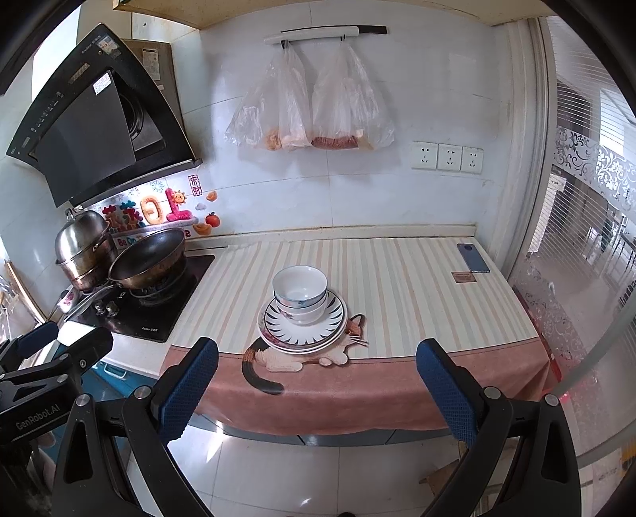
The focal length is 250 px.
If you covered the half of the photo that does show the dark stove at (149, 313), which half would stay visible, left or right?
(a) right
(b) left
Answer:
a
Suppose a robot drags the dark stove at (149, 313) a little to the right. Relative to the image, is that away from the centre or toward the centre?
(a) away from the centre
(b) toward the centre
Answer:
b
